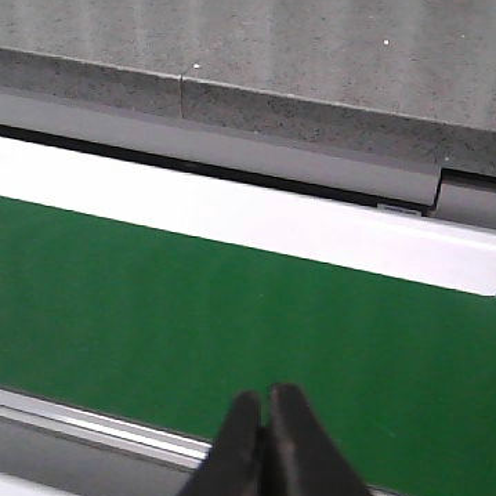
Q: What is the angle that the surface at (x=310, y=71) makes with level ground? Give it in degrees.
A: 1
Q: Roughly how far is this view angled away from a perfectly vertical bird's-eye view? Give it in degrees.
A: 54
